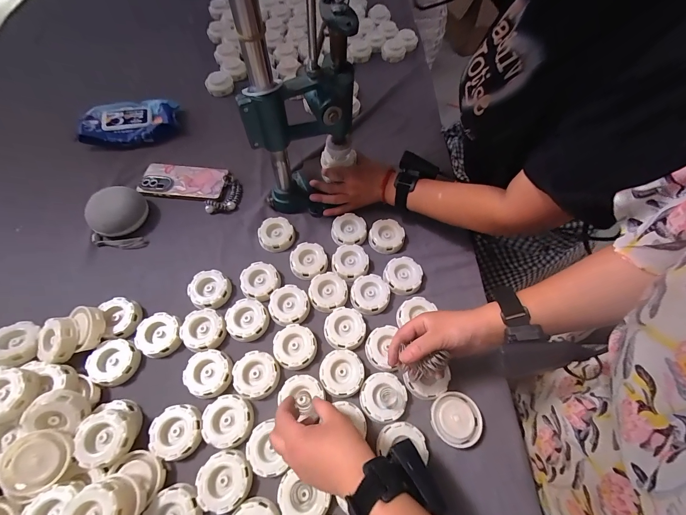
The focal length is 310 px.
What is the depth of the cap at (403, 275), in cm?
52.2
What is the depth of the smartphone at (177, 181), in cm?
62.0
